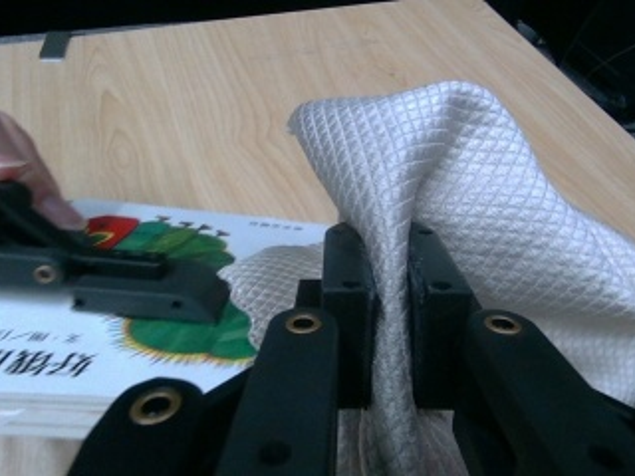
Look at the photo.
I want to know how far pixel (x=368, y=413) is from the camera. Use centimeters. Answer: 8.1 centimeters.
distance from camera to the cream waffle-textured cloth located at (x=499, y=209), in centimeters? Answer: 10.9 centimeters.
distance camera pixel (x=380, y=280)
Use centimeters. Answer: 8.8 centimeters.
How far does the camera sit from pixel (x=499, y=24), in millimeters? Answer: 529 millimeters.
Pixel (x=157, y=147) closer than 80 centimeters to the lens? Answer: Yes.
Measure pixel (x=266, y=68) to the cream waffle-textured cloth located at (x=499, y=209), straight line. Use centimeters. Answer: 38.2 centimeters.
